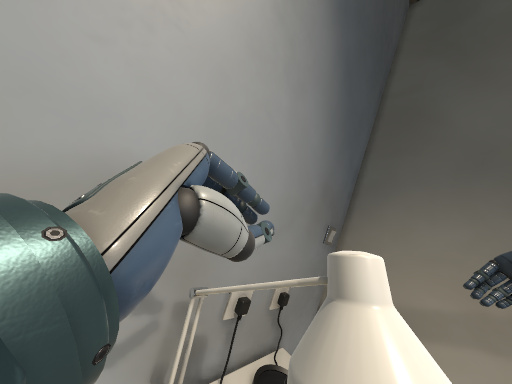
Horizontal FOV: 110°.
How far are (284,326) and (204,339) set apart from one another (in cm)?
38.7

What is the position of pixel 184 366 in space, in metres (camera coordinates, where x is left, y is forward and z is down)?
(0.124, 0.314, 0.302)

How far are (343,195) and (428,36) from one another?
970mm

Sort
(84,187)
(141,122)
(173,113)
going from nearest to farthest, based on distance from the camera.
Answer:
1. (84,187)
2. (141,122)
3. (173,113)

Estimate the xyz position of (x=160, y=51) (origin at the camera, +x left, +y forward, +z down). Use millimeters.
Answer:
(153, 292, -225)

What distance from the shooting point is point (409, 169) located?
0.833 metres

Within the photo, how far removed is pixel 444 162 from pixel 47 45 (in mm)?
1171

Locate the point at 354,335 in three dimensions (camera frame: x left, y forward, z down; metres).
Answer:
(-0.076, 0.141, 0.111)

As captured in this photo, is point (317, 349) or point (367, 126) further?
point (367, 126)

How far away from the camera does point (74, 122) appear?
0.241 meters

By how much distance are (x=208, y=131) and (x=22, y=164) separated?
25.4cm

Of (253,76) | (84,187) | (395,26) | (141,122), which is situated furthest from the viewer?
(395,26)

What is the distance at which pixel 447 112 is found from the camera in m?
0.806

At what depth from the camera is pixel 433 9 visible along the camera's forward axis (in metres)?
0.987

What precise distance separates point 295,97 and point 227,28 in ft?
0.810

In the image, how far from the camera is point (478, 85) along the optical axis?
0.766 meters

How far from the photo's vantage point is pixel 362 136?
0.930m

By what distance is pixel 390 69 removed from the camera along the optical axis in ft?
3.416

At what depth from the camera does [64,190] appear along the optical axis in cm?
24.5

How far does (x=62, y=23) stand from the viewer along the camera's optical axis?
22.0 cm

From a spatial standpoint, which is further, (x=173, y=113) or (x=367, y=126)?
(x=367, y=126)

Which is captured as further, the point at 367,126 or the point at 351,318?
the point at 367,126

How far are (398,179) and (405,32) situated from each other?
909 millimetres
